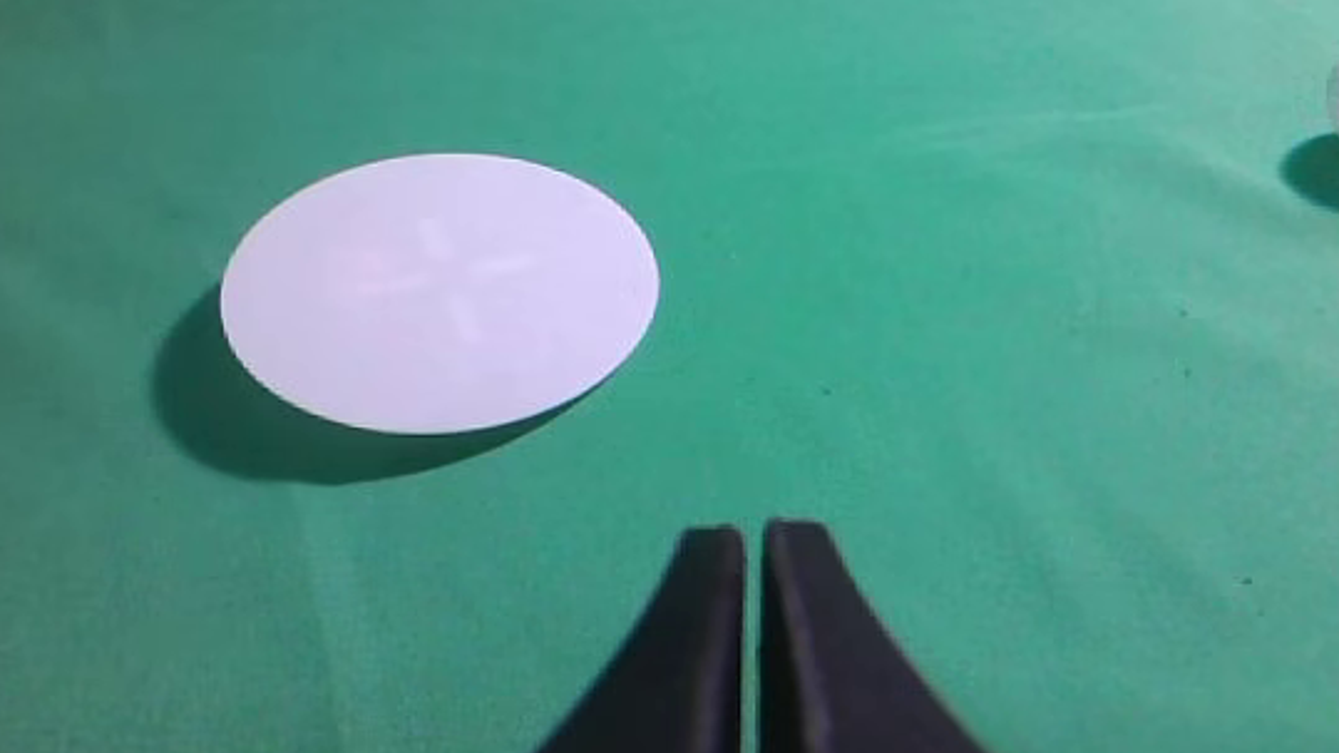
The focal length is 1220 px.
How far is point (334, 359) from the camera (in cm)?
32.3
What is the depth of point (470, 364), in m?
0.32
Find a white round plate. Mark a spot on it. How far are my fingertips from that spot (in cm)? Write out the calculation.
Where the fingertips would meet: at (758, 617), depth ≈ 12.0 cm
White round plate: at (423, 294), depth ≈ 34.5 cm
Forward = object depth − fingertip depth = 34.5 − 12.0 = 22.5 cm
Right of the fingertips ≈ -9.0 cm
Down from the fingertips ≈ -3.2 cm
Straight-line distance = √(forward² + right² + down²) = √(22.5² + (-9.0)² + (-3.2)²) = 24.4 cm
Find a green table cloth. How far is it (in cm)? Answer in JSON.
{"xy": [942, 63], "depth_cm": 43.8}
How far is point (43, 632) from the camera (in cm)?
27.3
